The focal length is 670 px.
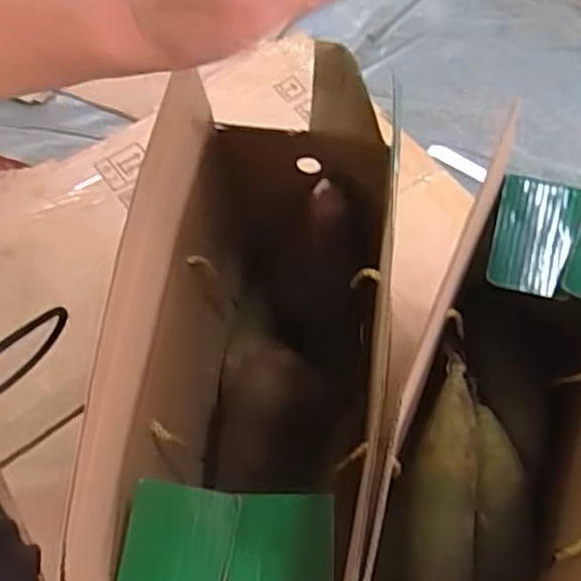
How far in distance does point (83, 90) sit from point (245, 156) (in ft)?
1.54

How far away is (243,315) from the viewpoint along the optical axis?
63.8cm

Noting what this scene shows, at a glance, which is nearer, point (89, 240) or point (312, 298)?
point (312, 298)

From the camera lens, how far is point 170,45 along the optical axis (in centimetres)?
35.8

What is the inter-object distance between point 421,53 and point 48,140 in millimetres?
522

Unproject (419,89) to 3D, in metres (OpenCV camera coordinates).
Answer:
(0.179, -0.274, 0.913)

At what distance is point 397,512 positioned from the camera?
530mm

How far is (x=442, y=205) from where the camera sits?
0.81 metres

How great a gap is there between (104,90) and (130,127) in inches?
3.34

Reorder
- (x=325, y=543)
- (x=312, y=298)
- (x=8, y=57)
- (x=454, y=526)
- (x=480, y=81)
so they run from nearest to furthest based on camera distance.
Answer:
(x=8, y=57) → (x=325, y=543) → (x=454, y=526) → (x=312, y=298) → (x=480, y=81)

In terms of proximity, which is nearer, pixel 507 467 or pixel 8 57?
pixel 8 57

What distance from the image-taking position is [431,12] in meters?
0.98

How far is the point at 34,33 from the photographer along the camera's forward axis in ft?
1.13

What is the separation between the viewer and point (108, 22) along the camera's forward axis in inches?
13.96

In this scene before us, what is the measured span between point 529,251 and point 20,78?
1.138 ft

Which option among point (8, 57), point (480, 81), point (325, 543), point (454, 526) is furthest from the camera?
point (480, 81)

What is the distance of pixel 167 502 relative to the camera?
0.41 meters

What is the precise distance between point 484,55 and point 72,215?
59.8 centimetres

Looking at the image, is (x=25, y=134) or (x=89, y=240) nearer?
(x=89, y=240)

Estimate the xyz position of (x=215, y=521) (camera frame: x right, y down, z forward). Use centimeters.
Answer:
(-4.5, 14.2, 41.0)

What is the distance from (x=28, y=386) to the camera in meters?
0.74

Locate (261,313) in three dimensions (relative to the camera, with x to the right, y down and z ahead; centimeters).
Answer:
(-2.5, 2.2, 63.5)

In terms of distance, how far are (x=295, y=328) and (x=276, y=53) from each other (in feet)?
1.61
